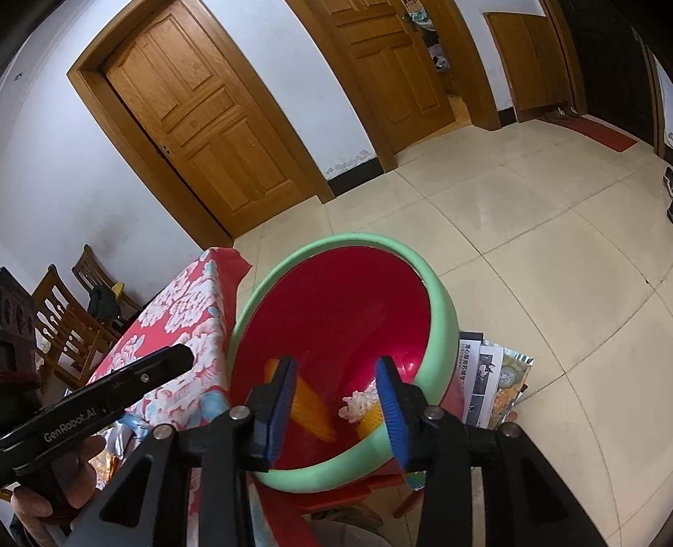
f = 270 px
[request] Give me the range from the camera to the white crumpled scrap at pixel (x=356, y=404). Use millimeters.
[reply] 366
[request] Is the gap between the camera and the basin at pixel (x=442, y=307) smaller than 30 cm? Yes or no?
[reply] yes
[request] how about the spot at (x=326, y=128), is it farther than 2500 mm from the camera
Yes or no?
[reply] no
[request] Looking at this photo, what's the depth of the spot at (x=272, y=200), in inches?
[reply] 73.2
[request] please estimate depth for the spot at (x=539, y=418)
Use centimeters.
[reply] 41.4
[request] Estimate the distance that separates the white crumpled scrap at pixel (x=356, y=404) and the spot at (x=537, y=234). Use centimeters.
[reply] 88.1
